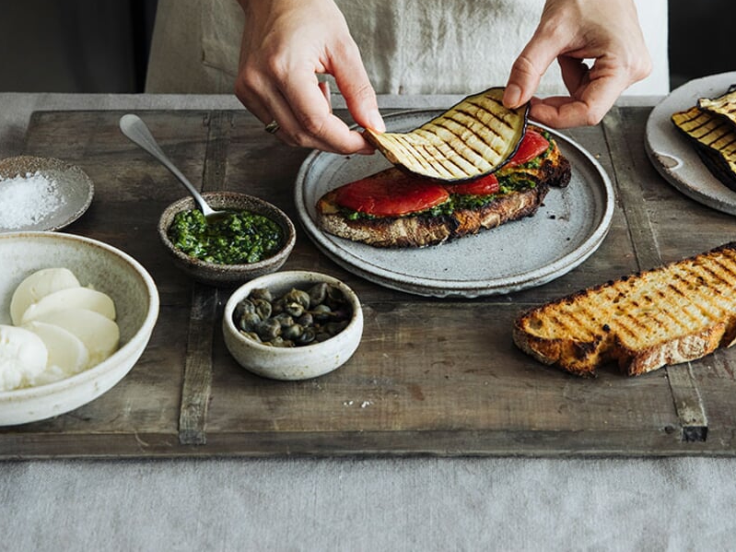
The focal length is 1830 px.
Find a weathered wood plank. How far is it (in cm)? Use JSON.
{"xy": [466, 338], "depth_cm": 120.4}
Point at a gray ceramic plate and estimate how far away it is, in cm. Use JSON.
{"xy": [472, 252], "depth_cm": 128.5}
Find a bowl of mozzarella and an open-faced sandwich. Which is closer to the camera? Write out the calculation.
Bowl of mozzarella: pixel (11, 326), depth ~ 112.8 cm
Open-faced sandwich: pixel (448, 200), depth ~ 130.1 cm
Depths: 112.8 < 130.1
Answer: bowl of mozzarella
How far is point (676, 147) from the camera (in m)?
1.405
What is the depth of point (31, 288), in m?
1.172
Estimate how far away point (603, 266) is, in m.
1.281
